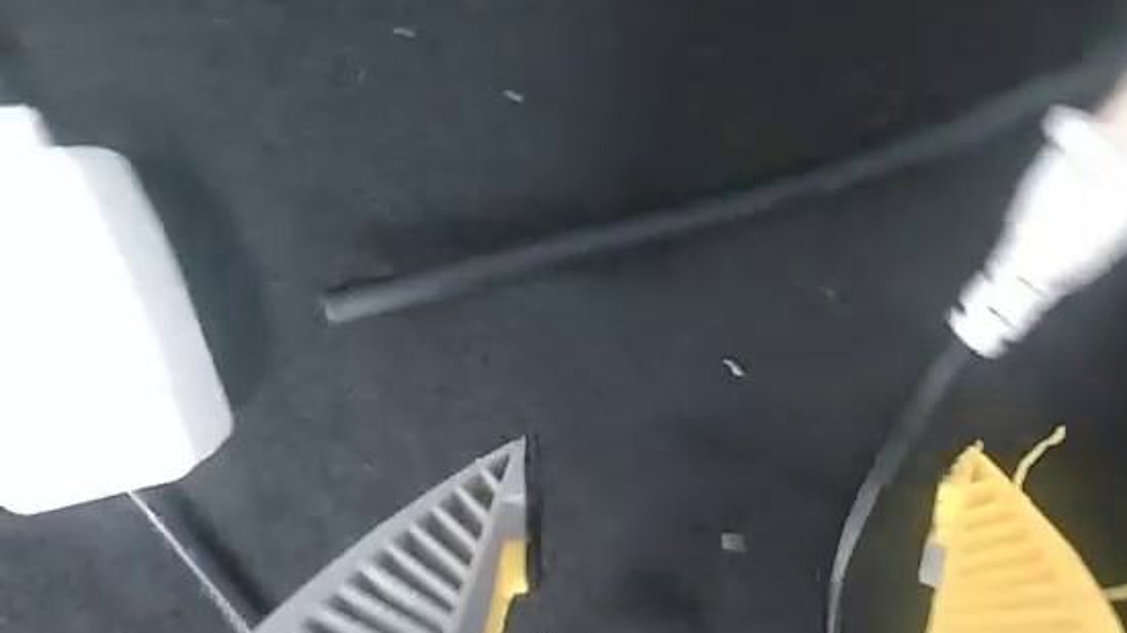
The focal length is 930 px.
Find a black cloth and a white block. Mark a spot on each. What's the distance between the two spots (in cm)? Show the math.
Black cloth: at (677, 25), depth: about 14.0 cm
White block: at (93, 343), depth: about 13.5 cm
Difference across the image: about 9.7 cm
Depth difference = 14.0 - 13.5 = 0.5 cm
Straight-line distance = sqrt(difference across the image^2 + depth difference^2) = sqrt(9.7^2 + 0.5^2) = 9.7 cm
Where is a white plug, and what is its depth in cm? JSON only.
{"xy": [1082, 199], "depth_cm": 14.8}
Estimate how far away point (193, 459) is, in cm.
13.9
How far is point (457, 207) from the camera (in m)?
0.149
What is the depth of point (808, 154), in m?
0.146
